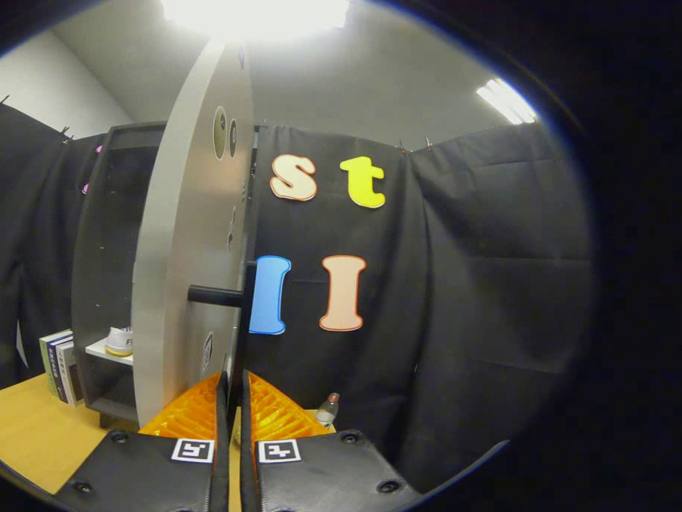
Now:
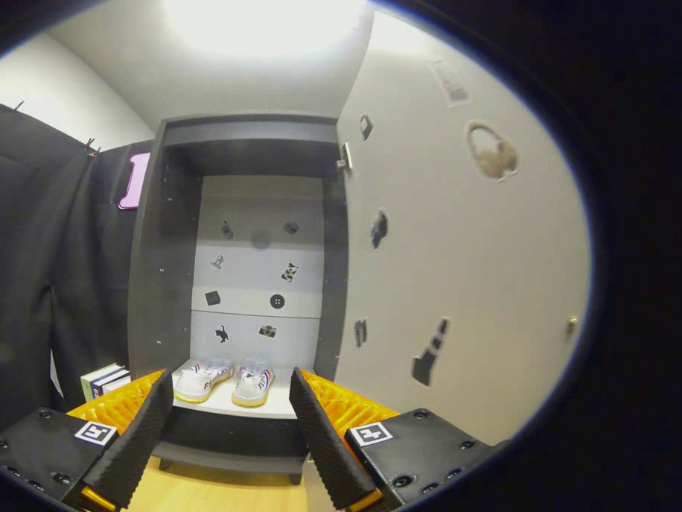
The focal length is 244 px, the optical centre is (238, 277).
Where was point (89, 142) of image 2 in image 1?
[64, 131]
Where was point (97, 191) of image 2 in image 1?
[65, 176]
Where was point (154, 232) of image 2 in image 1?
[96, 221]
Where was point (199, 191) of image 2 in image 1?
[144, 184]
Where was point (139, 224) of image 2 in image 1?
[83, 214]
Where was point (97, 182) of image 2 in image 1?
[67, 168]
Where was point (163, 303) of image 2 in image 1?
[102, 275]
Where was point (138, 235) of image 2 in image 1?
[81, 224]
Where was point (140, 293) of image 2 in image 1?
[83, 266]
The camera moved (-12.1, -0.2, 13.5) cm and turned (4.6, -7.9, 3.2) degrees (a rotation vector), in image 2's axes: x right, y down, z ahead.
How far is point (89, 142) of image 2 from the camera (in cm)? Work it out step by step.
Same point in image 1: (64, 131)
Lens distortion: too large to triangulate
Depth by eye ≈ 109.6 cm
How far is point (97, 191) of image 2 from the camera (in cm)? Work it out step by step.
Same point in image 1: (65, 176)
Lens distortion: too large to triangulate
Depth by eye ≈ 95.4 cm
